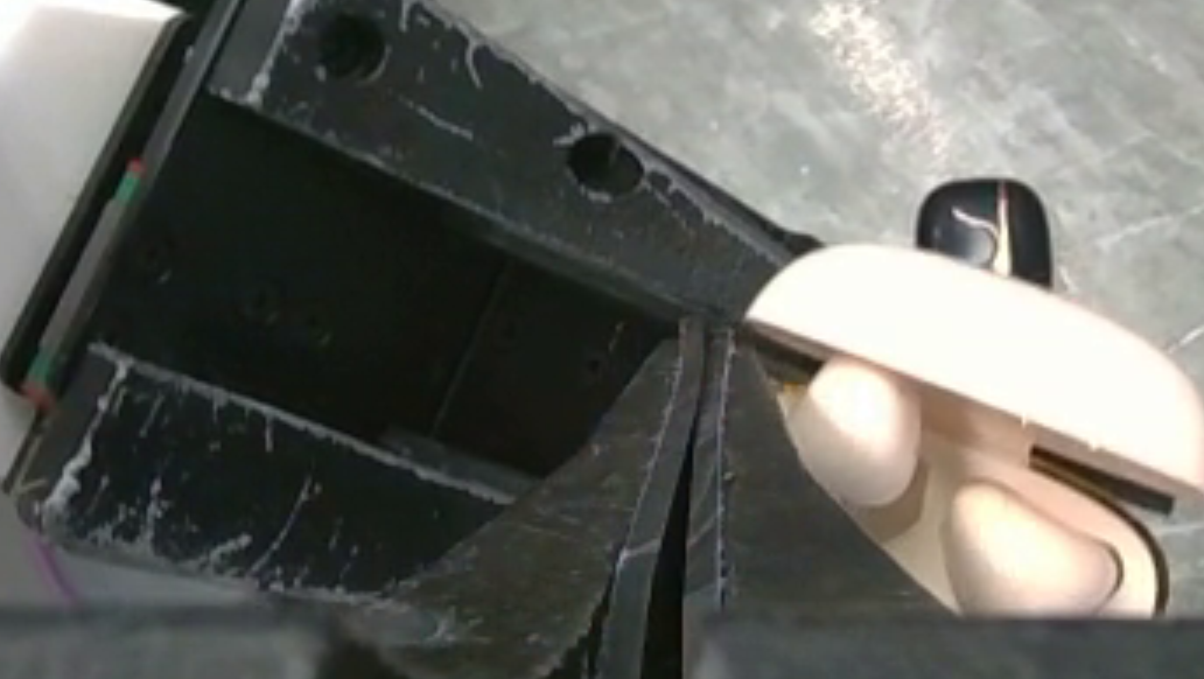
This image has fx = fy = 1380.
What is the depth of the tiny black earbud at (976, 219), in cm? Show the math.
Actual size ≈ 4.4 cm
Endpoints: (923, 206), (1052, 239)
Size in the image = √((1052 − 923)² + (239 − 206)²) = 133 px
Depth = focal length × actual size ÷ size in the image = 1380 × 4.4 ÷ 133 = 45.7 cm
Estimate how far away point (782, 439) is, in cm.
11.3
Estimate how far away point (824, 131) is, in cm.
50.3
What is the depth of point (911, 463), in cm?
15.1
